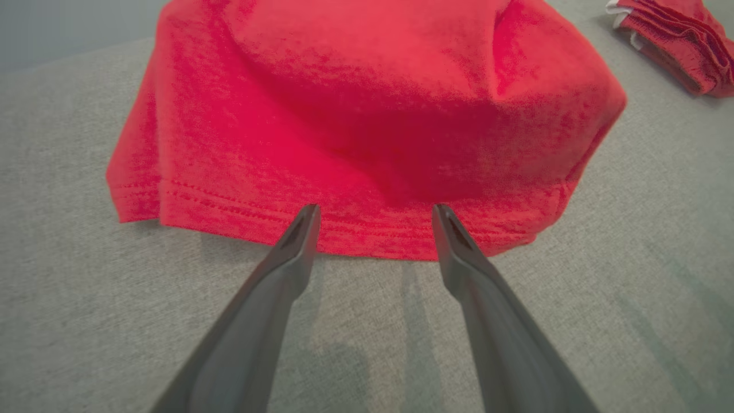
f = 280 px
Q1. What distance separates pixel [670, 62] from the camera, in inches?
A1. The depth is 10.5 inches.

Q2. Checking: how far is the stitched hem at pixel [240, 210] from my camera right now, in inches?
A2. Estimated at 5.2 inches.

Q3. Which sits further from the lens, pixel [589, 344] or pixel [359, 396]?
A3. That's pixel [589, 344].

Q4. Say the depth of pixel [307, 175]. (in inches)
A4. Pixel [307, 175] sits about 5.6 inches away.

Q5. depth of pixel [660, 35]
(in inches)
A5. About 10.4 inches.

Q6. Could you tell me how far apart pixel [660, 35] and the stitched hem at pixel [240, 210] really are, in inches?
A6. Around 16.4 inches.

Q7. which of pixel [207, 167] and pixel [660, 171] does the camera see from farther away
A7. Pixel [660, 171] sits farther back.

